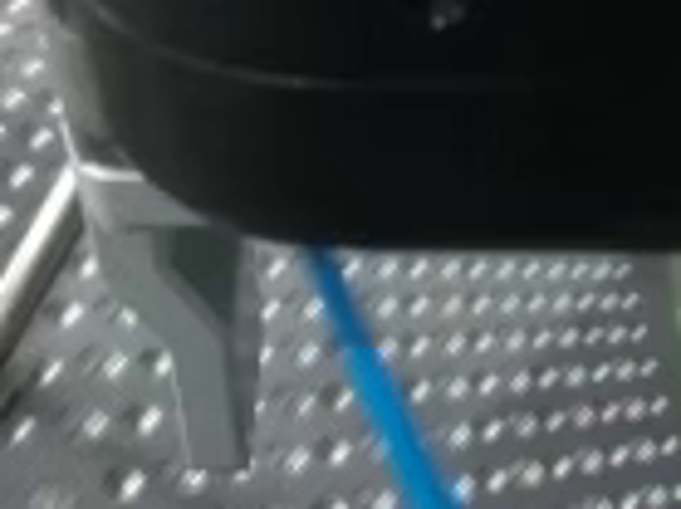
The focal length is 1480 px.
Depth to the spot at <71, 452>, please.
The spot at <71, 452> sits about 25.2cm away.

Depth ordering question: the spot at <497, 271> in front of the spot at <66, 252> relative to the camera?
No

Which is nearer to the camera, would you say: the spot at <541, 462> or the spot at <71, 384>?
The spot at <71, 384> is in front.

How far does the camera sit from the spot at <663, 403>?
It's about 40.9cm away.

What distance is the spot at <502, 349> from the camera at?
The spot at <502, 349> sits about 37.9cm away.

